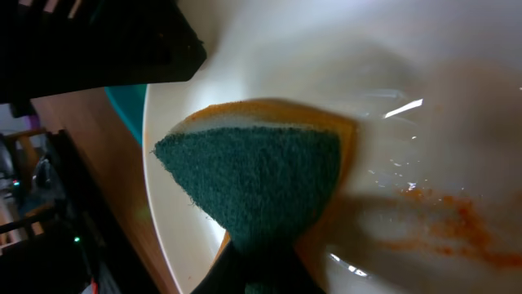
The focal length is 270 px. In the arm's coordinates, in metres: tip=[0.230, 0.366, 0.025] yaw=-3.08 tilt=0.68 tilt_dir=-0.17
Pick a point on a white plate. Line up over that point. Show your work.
White plate: pixel (357, 57)
Spot straight below the gripper: (285, 221)
Gap right in the image ≈ 0.021 m
Gap up in the image ≈ 0.063 m
Image right, in the arm's axes = (cos(yaw), sin(yaw)) = (cos(-3.08), sin(-3.08)) = (-0.998, -0.062)
Image up, in the arm's axes = (-sin(yaw), cos(yaw)) = (0.062, -0.998)
Move = gap right × image right + gap up × image up = 0.021 × (-0.998, -0.062) + 0.063 × (0.062, -0.998) = (-0.017, -0.064) m
New position = tip + move = (0.230, 0.366) + (-0.017, -0.064) = (0.213, 0.302) m
Distance to move = √((-0.017)² + (-0.064)²) = 0.066 m
Already lined up (within 0.02 m)? 0.066 ≥ 0.02, so no
